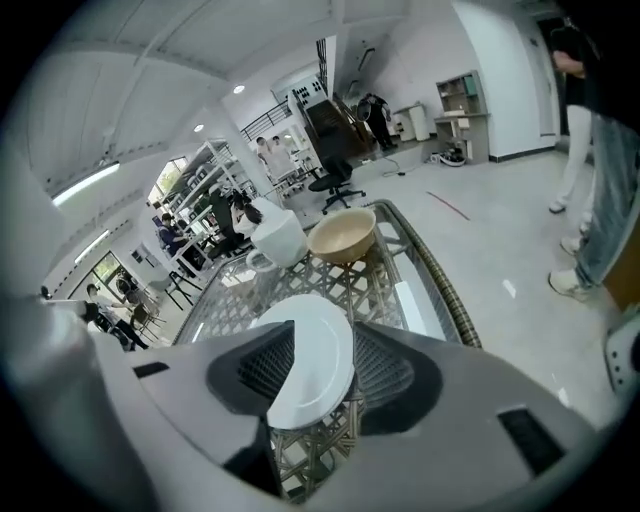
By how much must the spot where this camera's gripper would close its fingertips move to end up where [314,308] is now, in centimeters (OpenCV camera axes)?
(-0.5, 2.4, 8.9)

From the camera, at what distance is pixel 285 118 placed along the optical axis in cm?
602.3

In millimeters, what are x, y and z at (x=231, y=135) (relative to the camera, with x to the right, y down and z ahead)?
(-1599, -2011, 2012)

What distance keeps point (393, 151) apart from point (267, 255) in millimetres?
3199

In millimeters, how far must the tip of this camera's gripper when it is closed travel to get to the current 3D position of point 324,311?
82

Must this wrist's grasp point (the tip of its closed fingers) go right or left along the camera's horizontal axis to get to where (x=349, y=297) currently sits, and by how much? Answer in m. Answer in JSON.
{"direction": "right", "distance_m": 0.044}

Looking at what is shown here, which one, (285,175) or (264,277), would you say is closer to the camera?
(264,277)

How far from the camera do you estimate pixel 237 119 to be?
207.06 inches

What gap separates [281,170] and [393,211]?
3.145m

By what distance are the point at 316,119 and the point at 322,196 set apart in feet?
16.136

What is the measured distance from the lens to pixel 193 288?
2607 mm

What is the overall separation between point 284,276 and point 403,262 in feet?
0.751

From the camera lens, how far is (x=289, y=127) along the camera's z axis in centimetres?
629.5

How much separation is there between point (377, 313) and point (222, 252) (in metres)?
2.209

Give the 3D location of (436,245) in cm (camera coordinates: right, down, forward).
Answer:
(80.7, -4.0, 93.8)

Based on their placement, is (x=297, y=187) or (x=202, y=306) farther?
(x=297, y=187)

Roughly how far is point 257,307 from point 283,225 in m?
0.170

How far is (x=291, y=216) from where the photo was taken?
0.915 feet

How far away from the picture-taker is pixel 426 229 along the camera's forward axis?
1.092 metres

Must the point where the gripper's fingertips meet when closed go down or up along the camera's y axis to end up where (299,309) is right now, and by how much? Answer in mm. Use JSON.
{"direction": "down", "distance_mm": 30}

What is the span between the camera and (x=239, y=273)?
0.426 m

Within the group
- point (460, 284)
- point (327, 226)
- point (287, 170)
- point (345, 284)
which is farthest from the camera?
point (287, 170)

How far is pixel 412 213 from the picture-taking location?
1324 mm

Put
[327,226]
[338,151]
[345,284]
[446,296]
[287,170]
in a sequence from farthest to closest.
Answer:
[287,170] > [338,151] > [327,226] > [345,284] > [446,296]

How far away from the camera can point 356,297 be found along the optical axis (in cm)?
20.2

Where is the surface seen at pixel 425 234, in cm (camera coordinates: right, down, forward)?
(80.4, -13.1, 106.2)
